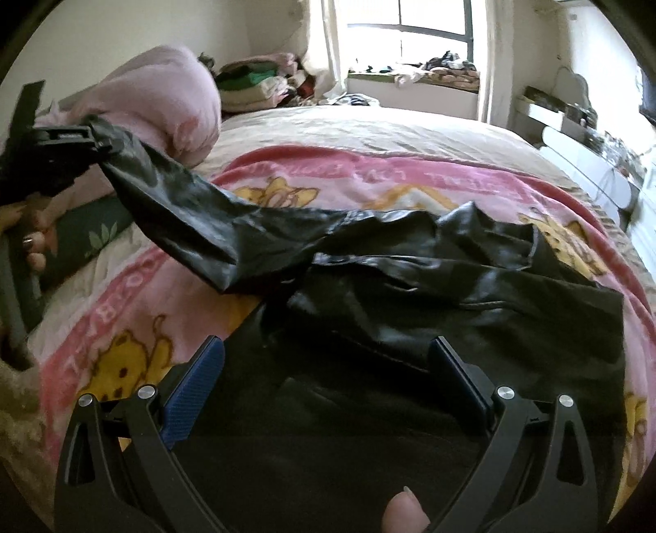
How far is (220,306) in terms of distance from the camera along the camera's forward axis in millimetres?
259

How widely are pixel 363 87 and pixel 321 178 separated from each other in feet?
7.61

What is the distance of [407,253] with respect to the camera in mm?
294

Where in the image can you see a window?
(410,32)

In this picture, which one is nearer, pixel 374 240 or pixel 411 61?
pixel 374 240

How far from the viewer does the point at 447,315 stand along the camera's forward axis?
0.684 ft

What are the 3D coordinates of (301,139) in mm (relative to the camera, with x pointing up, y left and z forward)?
(440, 89, 772)

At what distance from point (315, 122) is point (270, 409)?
3.666 ft

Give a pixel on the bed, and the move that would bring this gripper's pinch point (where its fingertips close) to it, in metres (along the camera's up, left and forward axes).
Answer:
(369, 122), offset (0.665, -0.180, 0.809)

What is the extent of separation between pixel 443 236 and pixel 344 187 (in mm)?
226

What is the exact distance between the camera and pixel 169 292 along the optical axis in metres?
0.28

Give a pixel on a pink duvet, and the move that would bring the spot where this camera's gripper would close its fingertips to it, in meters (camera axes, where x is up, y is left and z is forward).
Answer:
(163, 94), offset (0.483, 0.421, 0.293)

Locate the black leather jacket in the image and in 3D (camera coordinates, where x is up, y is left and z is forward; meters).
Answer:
(451, 303), at (-0.033, -0.118, 0.216)

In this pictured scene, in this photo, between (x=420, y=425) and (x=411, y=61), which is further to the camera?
(x=411, y=61)

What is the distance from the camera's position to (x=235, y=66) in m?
1.34

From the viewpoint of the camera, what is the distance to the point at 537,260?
239 mm

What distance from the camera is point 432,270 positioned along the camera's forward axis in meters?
0.24

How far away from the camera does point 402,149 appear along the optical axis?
2.101ft

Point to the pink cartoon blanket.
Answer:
(122, 328)

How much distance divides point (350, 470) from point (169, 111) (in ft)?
2.53

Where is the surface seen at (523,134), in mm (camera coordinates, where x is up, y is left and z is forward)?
(1431, -2095, 1763)

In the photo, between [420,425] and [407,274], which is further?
[407,274]
